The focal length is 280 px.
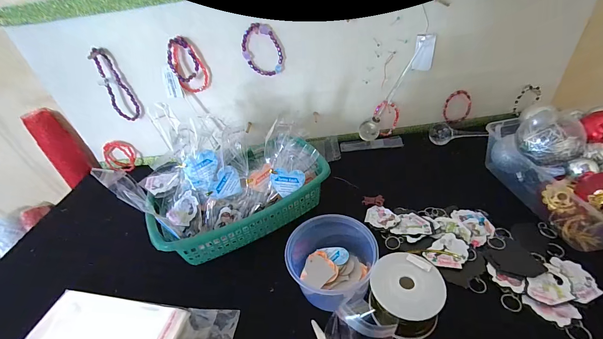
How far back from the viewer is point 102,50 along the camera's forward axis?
45.9 centimetres

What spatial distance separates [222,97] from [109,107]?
0.653ft

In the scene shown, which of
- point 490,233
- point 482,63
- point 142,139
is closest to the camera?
point 490,233

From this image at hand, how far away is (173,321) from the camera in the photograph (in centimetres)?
30.9

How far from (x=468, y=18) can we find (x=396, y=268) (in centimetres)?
43.9

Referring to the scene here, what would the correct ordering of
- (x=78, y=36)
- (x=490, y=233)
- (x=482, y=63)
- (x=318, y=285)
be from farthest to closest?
(x=482, y=63) > (x=78, y=36) > (x=490, y=233) > (x=318, y=285)

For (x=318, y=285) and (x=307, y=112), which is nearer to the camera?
(x=318, y=285)

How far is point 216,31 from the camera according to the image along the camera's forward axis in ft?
1.543

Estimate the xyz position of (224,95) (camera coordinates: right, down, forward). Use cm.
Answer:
(-14.4, -13.8, 52.2)

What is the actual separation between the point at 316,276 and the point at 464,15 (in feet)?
1.573

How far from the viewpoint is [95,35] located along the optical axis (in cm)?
44.6

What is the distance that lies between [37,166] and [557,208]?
3.191ft

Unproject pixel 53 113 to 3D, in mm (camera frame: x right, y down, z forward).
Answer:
(-500, -113, 562)

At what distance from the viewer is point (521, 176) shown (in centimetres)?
40.0

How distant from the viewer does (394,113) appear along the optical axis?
0.534 metres

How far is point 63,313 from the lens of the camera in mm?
348

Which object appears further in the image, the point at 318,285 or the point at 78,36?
the point at 78,36

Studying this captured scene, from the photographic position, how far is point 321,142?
0.545 m

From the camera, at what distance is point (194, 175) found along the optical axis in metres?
0.363

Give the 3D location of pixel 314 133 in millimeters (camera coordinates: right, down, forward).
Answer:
(26, -73, 559)

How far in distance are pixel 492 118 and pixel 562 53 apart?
143mm

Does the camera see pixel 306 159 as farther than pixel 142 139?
No
